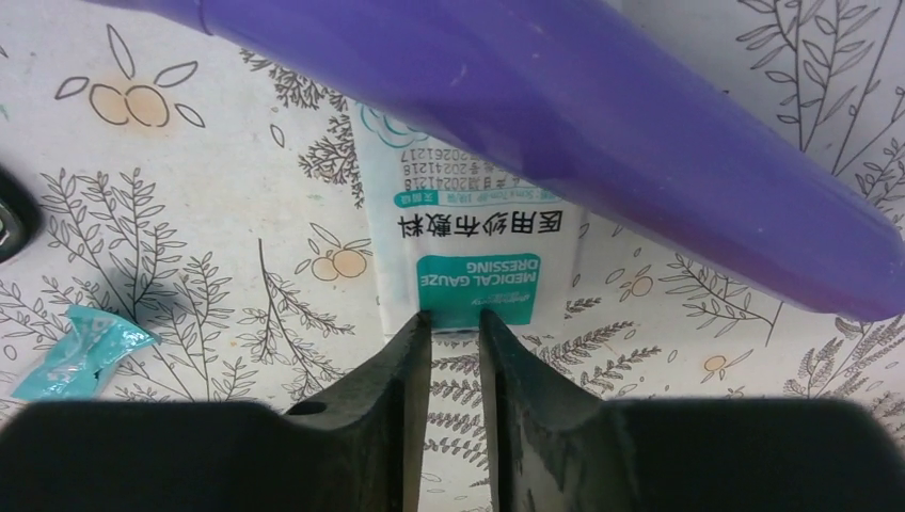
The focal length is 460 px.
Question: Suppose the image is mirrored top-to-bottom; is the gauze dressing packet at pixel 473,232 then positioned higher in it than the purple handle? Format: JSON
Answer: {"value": "yes"}

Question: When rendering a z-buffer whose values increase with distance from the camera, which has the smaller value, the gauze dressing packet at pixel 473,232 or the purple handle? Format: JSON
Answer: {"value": "the purple handle"}

